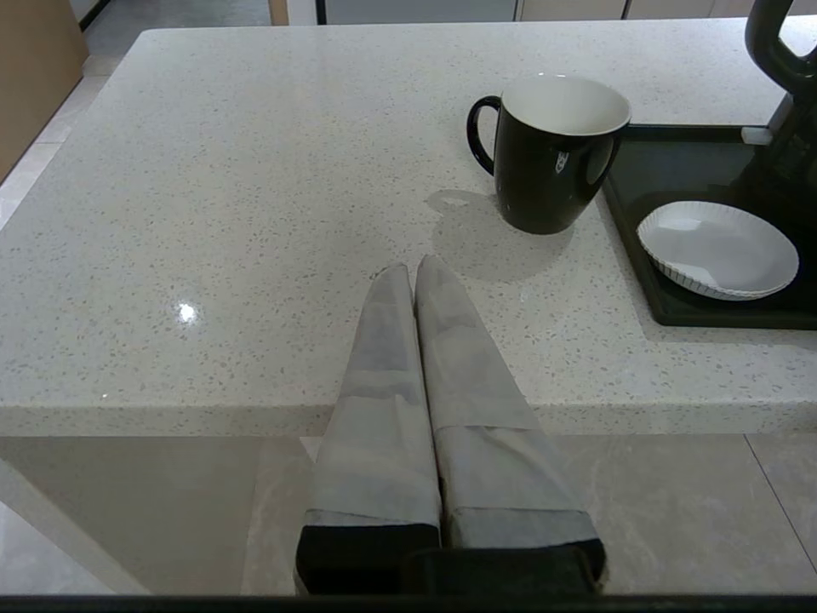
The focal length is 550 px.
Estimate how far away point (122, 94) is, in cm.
63.2
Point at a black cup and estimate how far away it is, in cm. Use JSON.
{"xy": [562, 117], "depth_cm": 42.4}
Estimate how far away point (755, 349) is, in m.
0.36
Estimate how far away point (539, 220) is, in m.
0.43
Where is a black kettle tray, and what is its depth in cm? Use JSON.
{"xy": [680, 163], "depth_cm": 49.8}
